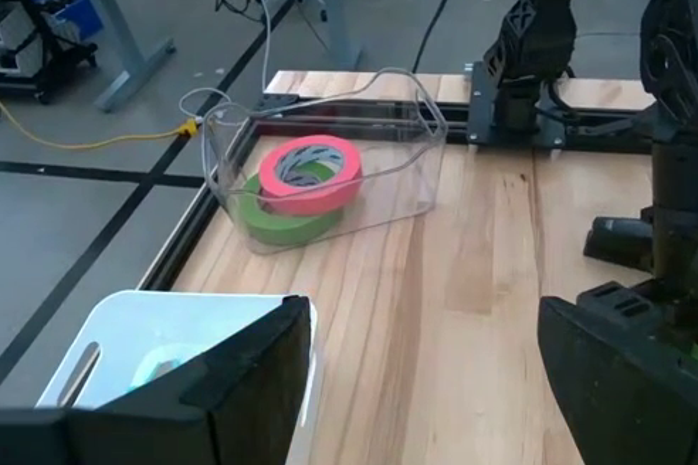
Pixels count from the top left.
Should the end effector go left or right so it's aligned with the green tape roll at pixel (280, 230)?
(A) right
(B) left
(B) left
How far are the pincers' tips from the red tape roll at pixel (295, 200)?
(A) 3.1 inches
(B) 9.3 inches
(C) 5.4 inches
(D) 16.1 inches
(D) 16.1 inches
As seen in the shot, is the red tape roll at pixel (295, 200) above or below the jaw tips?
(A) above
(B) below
(A) above
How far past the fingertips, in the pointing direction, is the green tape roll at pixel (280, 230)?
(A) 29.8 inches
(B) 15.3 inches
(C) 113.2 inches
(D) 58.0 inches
(B) 15.3 inches
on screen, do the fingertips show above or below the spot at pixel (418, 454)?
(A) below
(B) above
(B) above
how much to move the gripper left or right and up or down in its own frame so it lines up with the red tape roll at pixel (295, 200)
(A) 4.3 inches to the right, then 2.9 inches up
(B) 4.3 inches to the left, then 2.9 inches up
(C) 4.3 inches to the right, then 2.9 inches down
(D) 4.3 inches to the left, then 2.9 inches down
(D) 4.3 inches to the left, then 2.9 inches down
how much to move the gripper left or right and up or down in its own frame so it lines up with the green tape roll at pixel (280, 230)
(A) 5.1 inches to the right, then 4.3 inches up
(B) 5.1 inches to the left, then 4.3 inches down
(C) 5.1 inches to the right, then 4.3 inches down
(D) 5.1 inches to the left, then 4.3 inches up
(B) 5.1 inches to the left, then 4.3 inches down
